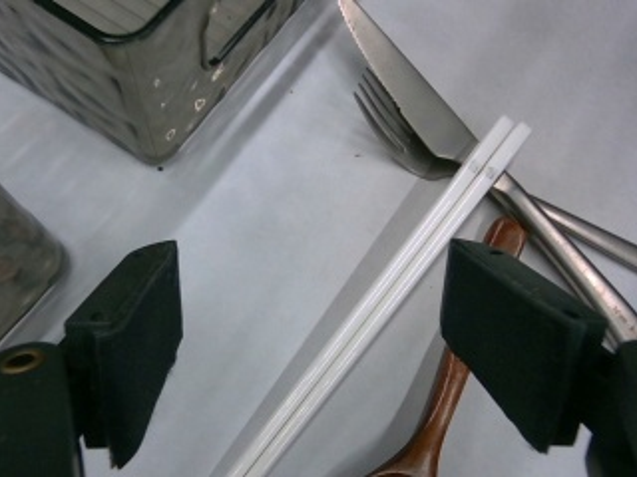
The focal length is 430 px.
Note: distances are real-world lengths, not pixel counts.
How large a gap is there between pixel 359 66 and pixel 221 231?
112 mm

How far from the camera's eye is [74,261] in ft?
0.533

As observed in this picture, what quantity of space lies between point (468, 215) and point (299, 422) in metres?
0.111

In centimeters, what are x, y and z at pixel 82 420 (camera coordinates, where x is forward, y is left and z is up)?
(6.4, 3.7, -2.9)

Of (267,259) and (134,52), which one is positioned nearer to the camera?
(134,52)

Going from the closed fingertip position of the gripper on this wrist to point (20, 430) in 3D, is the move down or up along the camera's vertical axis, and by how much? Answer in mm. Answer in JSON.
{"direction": "down", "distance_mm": 17}

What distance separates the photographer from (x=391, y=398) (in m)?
0.174

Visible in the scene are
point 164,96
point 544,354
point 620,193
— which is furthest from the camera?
point 620,193

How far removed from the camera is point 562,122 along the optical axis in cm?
23.6

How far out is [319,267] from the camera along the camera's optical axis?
184 millimetres

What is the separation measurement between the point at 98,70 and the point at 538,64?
0.225 m

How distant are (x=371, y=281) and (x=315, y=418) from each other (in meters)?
0.060

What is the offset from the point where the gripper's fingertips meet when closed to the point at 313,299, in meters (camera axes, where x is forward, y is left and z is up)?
(0.066, 0.002, -0.019)

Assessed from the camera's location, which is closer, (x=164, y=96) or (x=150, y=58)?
(x=150, y=58)

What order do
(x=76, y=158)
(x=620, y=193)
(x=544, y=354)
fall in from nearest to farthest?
(x=544, y=354) < (x=76, y=158) < (x=620, y=193)

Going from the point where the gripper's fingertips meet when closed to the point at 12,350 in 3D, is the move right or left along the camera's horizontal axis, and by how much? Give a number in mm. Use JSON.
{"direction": "left", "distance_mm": 46}

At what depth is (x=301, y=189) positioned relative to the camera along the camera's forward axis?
0.633 ft

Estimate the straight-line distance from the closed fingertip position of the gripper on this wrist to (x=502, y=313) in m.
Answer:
0.046

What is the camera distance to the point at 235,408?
6.30 inches

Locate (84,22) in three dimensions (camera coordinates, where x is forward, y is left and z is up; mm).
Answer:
(111, 64, 59)

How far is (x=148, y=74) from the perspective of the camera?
0.128m

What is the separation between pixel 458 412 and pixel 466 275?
0.108m

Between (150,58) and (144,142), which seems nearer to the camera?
(150,58)

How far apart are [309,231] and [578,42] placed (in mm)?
197

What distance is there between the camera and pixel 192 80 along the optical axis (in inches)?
6.18

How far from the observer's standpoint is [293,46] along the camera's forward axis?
0.709ft

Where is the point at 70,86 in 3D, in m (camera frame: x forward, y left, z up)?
(0.151, 0.092, 0.057)
